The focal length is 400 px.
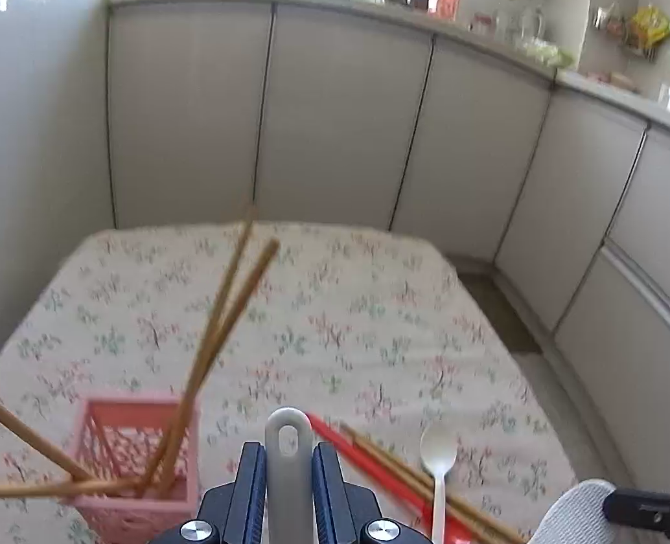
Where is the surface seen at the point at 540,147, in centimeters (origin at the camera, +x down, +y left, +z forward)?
(-40.6, -62.6, 107.2)

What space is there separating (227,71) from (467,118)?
638mm

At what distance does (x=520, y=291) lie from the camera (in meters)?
1.170

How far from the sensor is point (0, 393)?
0.263 meters

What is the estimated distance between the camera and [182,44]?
0.806 m

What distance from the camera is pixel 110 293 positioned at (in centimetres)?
44.3

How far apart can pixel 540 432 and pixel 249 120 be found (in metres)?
0.907

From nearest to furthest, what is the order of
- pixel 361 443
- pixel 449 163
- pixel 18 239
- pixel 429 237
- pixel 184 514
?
pixel 184 514
pixel 361 443
pixel 18 239
pixel 449 163
pixel 429 237

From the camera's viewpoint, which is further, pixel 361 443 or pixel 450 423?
pixel 450 423

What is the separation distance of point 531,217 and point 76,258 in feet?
3.822

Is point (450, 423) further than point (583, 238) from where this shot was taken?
No

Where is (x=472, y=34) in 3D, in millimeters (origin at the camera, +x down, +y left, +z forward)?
(-644, -369, 877)

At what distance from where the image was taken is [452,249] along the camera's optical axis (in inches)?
49.54

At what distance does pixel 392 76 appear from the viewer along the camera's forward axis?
93.9 centimetres

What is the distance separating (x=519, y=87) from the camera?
98.3cm

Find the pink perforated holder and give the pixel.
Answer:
[134, 467]

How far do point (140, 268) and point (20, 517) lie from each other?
0.360 m

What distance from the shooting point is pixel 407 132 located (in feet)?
3.377
